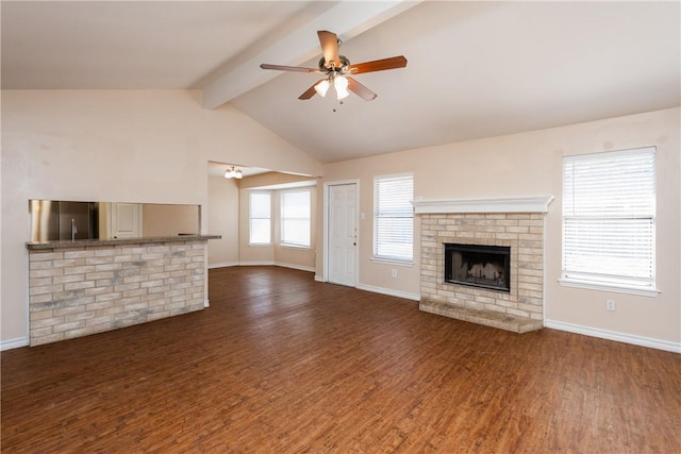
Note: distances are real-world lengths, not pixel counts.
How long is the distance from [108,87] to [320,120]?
2792 millimetres

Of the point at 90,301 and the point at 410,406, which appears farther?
the point at 90,301

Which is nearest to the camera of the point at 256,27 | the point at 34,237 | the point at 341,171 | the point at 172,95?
the point at 256,27

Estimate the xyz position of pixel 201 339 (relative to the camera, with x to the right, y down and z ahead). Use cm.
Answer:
(-159, 129, 365)

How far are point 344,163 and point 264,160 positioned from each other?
5.44 ft

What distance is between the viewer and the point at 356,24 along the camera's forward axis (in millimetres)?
2639

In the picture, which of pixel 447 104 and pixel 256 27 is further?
pixel 447 104

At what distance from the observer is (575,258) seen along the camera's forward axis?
158 inches

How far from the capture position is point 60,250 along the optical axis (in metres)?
3.66

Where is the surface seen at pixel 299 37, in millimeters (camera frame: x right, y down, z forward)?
(-405, -1872, 3152)

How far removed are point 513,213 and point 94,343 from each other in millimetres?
5345

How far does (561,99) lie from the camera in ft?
11.7

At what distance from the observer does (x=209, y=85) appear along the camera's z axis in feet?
15.0

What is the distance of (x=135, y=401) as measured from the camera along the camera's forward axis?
7.90 ft

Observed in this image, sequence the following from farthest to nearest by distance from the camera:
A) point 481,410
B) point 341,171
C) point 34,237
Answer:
point 341,171
point 34,237
point 481,410

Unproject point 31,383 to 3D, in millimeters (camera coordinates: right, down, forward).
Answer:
(-2590, 1310, 2672)

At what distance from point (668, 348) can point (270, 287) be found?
225 inches

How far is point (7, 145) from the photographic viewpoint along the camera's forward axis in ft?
11.1

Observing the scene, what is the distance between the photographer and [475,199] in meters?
4.69

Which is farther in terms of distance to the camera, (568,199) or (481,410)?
(568,199)

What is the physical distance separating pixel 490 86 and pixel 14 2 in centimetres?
408

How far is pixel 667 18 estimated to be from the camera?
98.9 inches

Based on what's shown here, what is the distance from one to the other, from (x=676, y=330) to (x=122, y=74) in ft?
21.7
